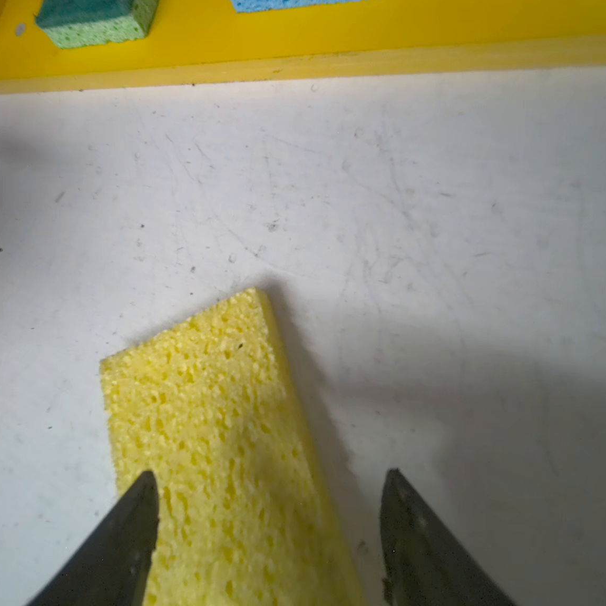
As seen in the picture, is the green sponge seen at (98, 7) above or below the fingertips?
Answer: Above
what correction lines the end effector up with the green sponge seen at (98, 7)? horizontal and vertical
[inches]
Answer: Left: 3.3 in, up: 4.9 in
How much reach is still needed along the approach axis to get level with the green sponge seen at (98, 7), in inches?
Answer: 6.3 in
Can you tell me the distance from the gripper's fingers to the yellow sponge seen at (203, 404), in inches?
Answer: 1.6 in
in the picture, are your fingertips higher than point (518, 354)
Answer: No
